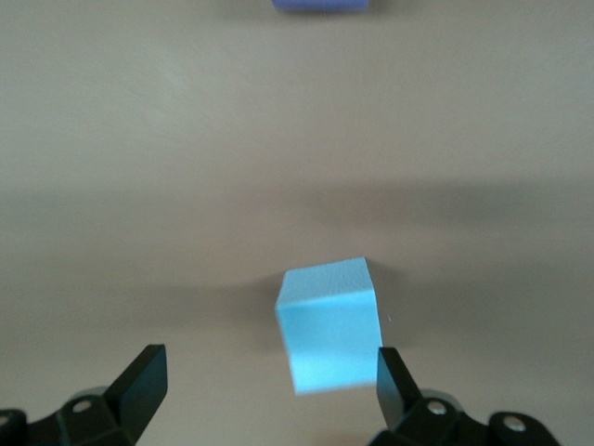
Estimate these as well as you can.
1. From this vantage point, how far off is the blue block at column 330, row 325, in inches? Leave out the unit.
8.2
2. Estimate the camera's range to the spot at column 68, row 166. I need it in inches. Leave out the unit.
10.2
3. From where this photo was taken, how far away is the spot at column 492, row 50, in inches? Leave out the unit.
8.8
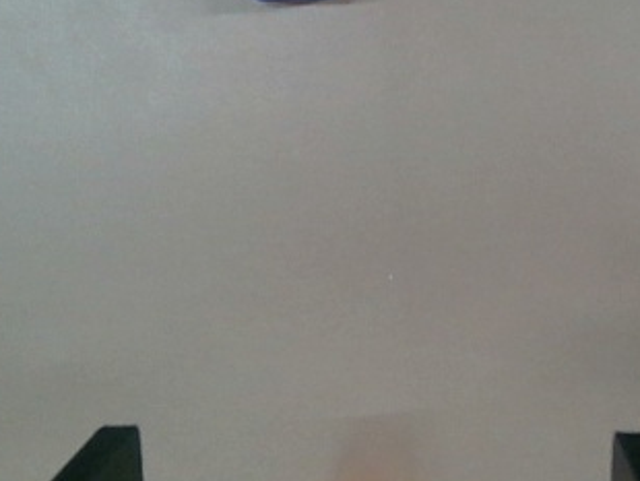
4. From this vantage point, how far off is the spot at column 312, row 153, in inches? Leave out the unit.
23.9
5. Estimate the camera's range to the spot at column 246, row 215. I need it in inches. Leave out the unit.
24.6
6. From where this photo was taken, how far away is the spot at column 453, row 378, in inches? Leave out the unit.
24.5
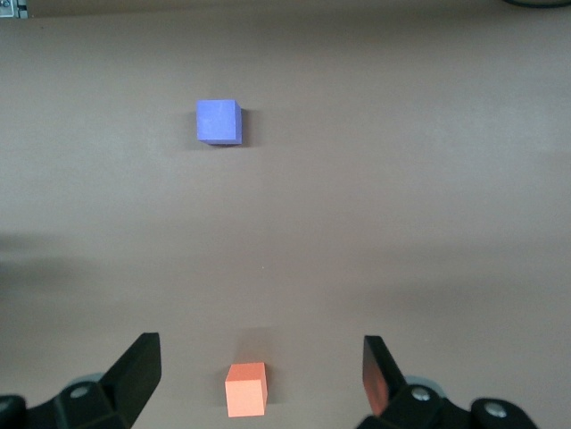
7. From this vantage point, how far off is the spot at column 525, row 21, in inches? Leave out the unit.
21.9
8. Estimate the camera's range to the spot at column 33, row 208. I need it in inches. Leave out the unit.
23.6
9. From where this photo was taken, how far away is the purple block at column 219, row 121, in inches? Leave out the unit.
20.5
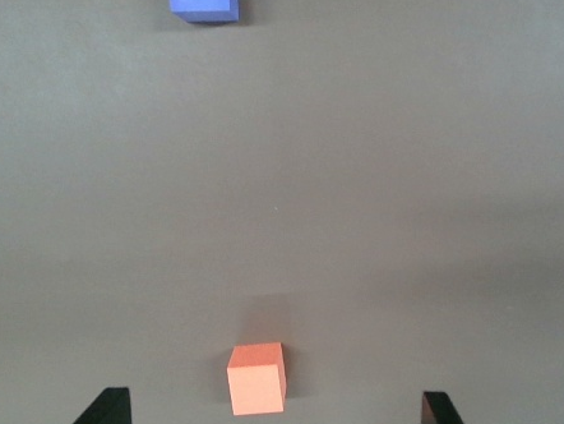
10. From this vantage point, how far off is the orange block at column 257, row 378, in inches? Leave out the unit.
22.9
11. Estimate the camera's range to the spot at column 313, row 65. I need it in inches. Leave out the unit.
21.9
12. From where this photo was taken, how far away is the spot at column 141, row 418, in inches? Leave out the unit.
26.3
